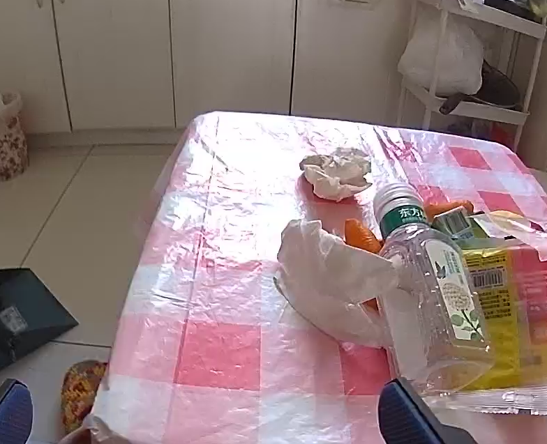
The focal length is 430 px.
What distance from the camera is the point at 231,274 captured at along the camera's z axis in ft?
1.122

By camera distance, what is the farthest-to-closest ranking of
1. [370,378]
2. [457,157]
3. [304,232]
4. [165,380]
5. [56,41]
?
1. [56,41]
2. [457,157]
3. [304,232]
4. [370,378]
5. [165,380]

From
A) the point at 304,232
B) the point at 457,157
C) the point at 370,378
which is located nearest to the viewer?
the point at 370,378

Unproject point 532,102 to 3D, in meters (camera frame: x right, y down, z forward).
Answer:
(0.811, -0.378, 1.119)

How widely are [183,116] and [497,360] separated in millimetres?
1257

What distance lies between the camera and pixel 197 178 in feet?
1.506

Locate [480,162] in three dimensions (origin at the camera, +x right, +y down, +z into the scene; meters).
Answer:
(0.300, -0.089, 0.566)

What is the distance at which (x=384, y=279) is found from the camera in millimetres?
279

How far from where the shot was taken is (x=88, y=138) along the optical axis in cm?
137.3

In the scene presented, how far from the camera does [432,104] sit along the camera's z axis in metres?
1.058

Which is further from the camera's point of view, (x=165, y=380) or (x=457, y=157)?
(x=457, y=157)

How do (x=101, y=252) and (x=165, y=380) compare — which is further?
(x=101, y=252)

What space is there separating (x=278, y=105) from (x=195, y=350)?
115.8 centimetres

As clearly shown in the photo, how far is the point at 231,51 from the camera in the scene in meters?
1.231

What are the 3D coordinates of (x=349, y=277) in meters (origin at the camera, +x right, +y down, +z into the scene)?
(0.053, 0.037, 0.289)

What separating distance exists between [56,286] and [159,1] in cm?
86.0

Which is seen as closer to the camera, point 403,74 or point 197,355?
point 197,355

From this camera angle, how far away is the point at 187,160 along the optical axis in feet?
1.603

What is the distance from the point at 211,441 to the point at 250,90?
47.77 inches

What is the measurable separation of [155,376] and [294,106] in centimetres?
119.0

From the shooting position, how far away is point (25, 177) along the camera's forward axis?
1.243 meters

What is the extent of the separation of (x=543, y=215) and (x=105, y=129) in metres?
1.303

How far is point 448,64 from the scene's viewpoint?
100.3cm
